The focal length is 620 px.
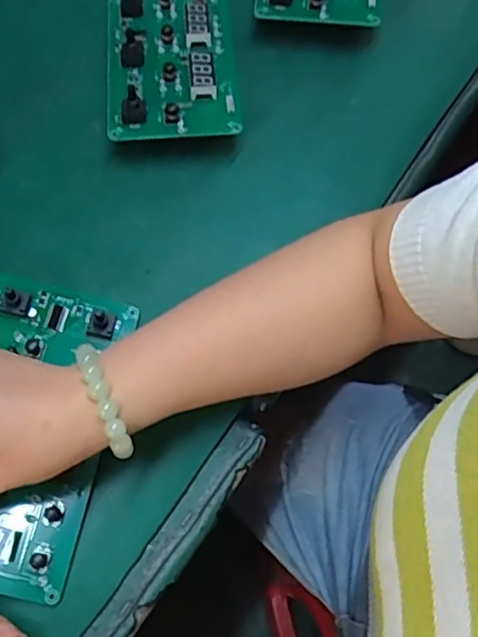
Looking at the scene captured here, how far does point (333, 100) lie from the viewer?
54.1cm

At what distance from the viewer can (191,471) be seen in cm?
39.6

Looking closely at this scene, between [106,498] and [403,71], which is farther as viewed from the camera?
[403,71]

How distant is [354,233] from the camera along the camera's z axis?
384mm

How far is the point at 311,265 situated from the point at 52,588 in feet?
0.831

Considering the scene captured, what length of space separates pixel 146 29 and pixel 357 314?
1.050 feet

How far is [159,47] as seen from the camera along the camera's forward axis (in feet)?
1.708

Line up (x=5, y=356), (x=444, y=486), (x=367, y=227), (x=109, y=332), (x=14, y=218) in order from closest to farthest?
(x=444, y=486)
(x=5, y=356)
(x=367, y=227)
(x=109, y=332)
(x=14, y=218)

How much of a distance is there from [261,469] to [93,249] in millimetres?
300

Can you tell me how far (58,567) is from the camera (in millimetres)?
367

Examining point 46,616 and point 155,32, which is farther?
point 155,32

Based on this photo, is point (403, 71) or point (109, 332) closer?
point (109, 332)

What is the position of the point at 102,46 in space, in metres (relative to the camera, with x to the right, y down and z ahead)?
(-0.116, -0.229, 0.532)

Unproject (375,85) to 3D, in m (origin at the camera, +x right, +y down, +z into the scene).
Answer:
(0.119, -0.203, 0.567)

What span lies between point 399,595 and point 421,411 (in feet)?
1.098

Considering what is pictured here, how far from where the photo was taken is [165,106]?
0.480 metres

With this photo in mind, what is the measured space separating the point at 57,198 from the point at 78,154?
0.042 meters

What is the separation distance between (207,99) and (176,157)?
51 millimetres

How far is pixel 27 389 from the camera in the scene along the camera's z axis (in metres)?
0.324

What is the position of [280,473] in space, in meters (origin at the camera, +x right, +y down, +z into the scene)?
(0.041, 0.155, 0.612)

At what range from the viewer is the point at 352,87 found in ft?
1.823

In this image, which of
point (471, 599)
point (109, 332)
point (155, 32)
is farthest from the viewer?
point (155, 32)

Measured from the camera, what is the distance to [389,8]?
0.587 meters
